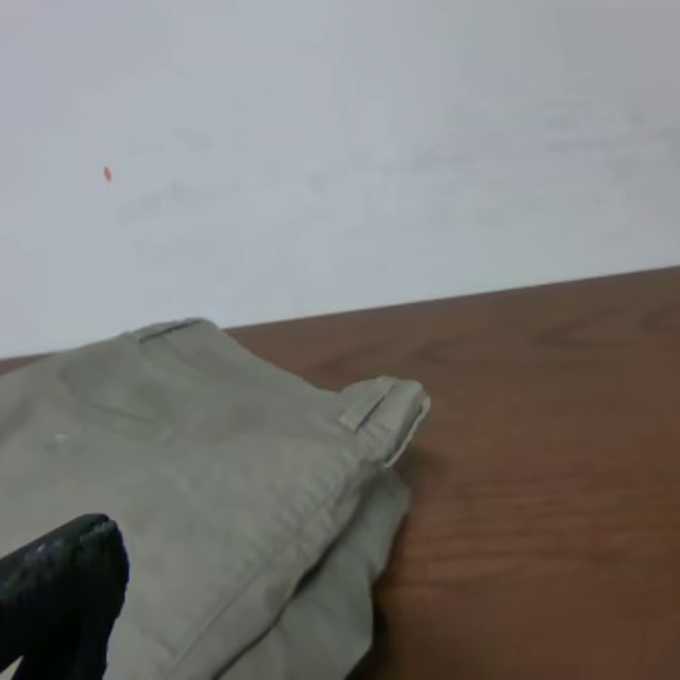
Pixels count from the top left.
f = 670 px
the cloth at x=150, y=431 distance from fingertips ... 10 in
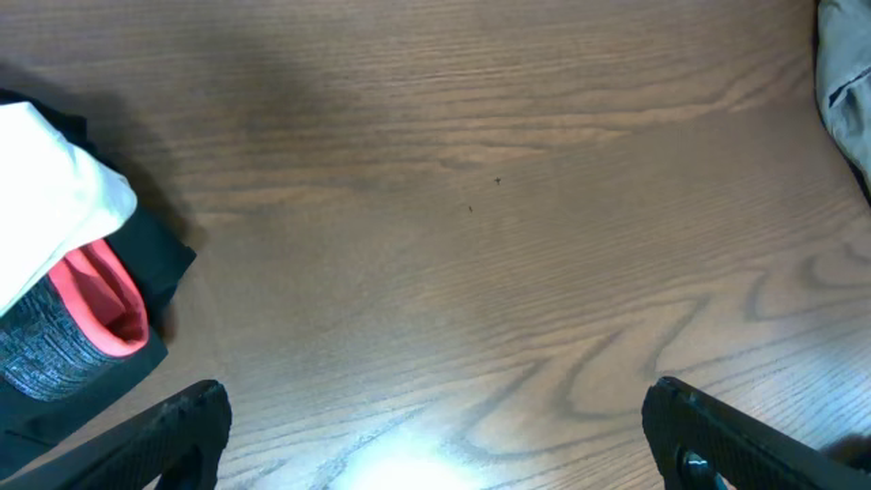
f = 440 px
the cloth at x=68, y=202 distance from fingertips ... 9 in
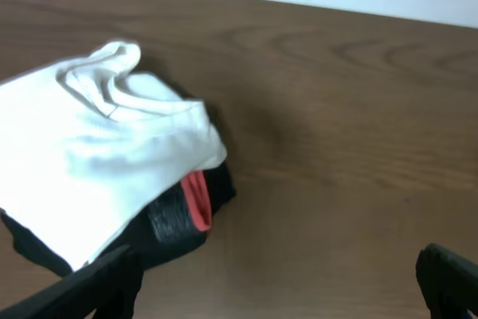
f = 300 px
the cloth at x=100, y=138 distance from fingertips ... 9 in
